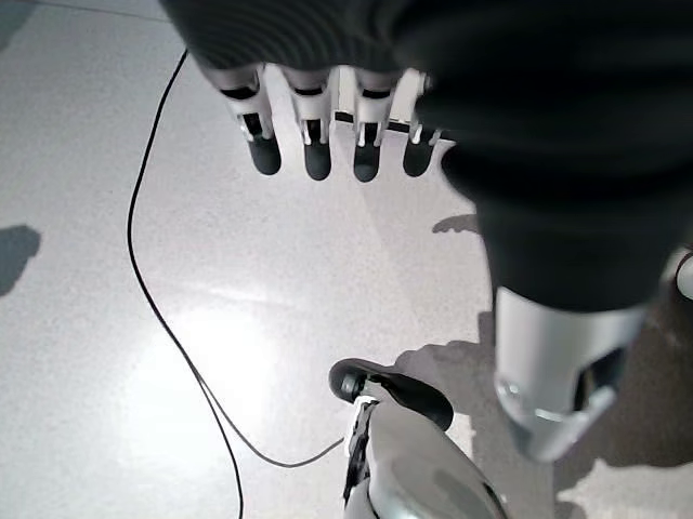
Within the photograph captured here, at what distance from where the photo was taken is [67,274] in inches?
22.21

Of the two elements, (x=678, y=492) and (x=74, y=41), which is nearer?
(x=678, y=492)

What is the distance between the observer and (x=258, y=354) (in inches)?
20.93

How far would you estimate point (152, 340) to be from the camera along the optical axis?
0.537 metres

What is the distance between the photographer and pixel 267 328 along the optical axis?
54.1 centimetres

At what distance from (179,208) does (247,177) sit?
0.131 metres

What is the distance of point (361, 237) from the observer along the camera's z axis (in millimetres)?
581

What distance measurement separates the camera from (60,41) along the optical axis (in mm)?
684

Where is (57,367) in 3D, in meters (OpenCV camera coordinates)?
(-0.450, 0.126, 0.529)

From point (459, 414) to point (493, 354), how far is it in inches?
4.36

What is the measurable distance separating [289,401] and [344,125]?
507 mm

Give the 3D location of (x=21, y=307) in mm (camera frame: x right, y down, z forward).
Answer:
(-531, 33, 551)

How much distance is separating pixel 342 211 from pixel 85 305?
0.459m

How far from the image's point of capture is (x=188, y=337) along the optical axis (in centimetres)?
53.7

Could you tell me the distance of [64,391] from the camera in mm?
520

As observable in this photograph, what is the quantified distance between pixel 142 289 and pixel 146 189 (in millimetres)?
185

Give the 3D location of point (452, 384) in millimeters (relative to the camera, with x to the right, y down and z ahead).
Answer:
(176, 154, 526)

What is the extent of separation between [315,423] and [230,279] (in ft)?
0.895

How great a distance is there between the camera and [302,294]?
555 millimetres
